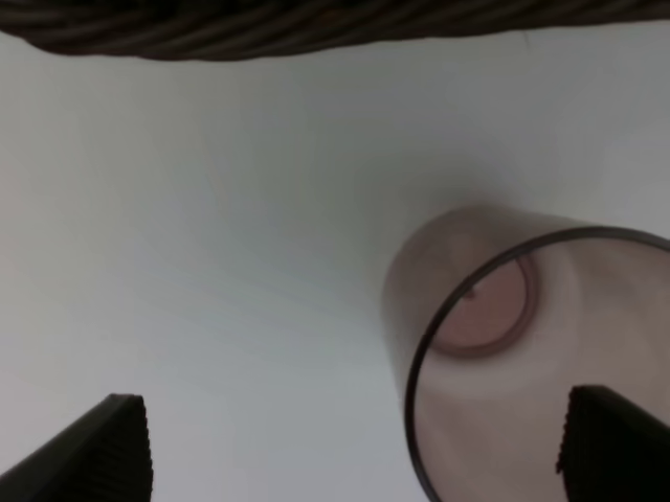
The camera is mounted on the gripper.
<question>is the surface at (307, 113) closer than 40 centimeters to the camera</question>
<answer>yep</answer>
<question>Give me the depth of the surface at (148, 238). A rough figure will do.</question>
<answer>Depth: 22 centimeters.</answer>
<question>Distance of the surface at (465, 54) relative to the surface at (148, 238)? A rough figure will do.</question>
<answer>About 12 centimeters, straight-line.</answer>
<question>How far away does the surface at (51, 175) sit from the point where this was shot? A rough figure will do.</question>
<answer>22 centimeters from the camera.</answer>
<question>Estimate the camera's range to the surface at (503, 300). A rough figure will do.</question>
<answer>Its depth is about 22 centimeters.</answer>
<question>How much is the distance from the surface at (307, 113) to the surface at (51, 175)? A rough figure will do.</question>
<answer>Approximately 9 centimeters.</answer>
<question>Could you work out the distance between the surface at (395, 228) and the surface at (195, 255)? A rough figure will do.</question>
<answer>About 7 centimeters apart.</answer>
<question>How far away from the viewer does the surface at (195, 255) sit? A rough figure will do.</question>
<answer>Close to 22 centimeters.</answer>
